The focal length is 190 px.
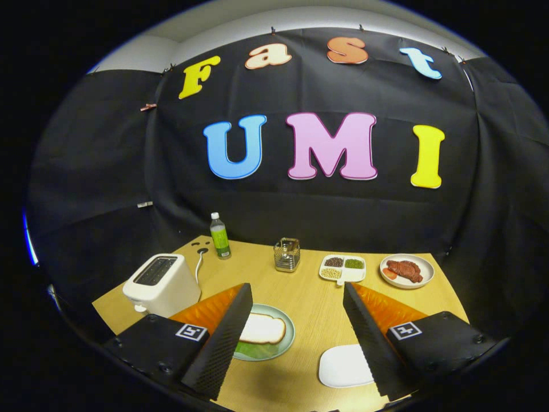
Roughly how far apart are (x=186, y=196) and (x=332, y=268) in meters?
0.843

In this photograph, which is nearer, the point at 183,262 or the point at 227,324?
the point at 227,324

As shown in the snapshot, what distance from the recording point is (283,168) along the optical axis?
0.744m

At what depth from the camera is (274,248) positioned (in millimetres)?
612

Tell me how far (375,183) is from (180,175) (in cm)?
96.2

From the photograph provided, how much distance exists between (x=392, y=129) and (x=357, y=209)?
0.401 metres

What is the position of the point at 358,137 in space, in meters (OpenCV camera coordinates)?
(0.304, -0.301, 0.611)

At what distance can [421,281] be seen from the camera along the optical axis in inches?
15.91

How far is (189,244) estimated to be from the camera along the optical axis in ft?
2.804

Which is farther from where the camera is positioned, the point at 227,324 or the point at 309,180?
the point at 309,180

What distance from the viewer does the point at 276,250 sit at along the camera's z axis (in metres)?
0.607

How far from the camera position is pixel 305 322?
1.209 ft

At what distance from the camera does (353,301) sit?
105mm

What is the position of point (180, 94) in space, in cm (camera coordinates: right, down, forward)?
(-59.4, -76.4, 81.8)

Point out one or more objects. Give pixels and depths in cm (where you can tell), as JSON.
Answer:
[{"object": "white divided dish", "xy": [342, 268], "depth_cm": 56.0}, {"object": "small clear container", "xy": [287, 254]}, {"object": "white toaster", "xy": [161, 284], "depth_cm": 32.1}, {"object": "wooden table", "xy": [307, 297], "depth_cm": 46.3}, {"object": "bottle", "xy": [219, 236], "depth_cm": 69.6}, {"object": "white tray", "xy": [343, 366]}]

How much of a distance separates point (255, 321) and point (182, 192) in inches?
33.94

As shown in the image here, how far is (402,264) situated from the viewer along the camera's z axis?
0.499 m

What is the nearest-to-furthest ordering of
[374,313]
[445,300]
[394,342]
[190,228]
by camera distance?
[394,342] → [374,313] → [445,300] → [190,228]
